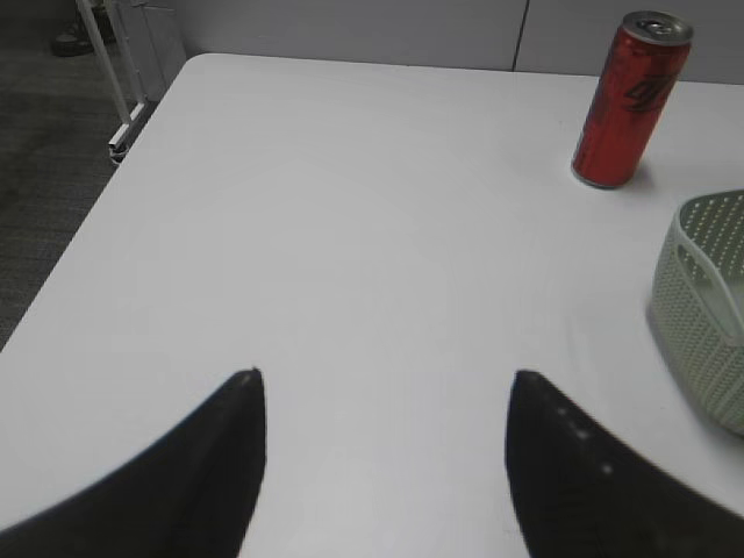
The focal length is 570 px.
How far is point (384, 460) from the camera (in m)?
0.358
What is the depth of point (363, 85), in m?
0.651
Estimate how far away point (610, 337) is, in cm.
42.3
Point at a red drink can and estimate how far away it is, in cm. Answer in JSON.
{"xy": [649, 49], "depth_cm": 43.2}
